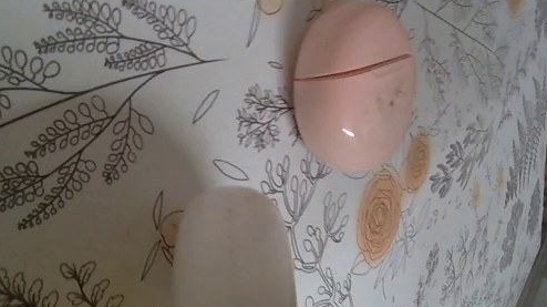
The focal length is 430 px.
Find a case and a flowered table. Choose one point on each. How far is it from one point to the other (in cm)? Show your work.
Case: pixel (354, 83), depth ≈ 11.4 cm
Flowered table: pixel (2, 12), depth ≈ 7.0 cm
Difference across the image ≈ 7.0 cm
Depth difference = 11.4 - 7.0 = 4.4 cm
Distance = sqrt(difference across the image^2 + depth difference^2) = sqrt(7.0^2 + 4.4^2) = 8.3 cm
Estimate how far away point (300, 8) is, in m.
0.12
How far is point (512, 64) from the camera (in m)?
0.30
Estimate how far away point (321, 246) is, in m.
0.15
